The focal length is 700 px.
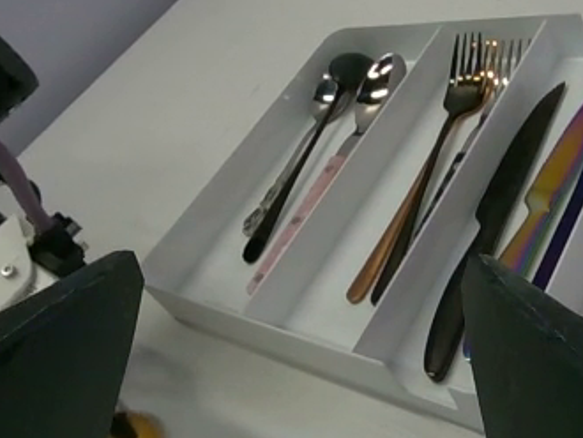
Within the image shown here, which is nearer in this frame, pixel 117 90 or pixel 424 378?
pixel 424 378

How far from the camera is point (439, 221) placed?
0.372 meters

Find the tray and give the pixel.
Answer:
[274,320]

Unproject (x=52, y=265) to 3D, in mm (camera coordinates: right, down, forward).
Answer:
(-101, 19, 298)

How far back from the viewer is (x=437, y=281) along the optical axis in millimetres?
368

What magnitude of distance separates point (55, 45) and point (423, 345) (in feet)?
2.225

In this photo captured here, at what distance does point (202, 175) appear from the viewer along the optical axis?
1.878ft

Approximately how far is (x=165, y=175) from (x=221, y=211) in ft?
0.423

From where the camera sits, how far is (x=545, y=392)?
0.310ft

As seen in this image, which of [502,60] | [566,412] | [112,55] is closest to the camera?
[566,412]

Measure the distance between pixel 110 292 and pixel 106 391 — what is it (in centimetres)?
1.8

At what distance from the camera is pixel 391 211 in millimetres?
428

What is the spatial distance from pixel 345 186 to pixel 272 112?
11.2cm

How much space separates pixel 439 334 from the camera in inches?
13.50

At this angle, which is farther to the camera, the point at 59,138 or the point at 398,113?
the point at 59,138

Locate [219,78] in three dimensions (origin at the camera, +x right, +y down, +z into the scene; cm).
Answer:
(-7.0, -13.9, 68.1)

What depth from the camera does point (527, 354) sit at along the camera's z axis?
0.103 metres

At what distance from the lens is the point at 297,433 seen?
356 millimetres
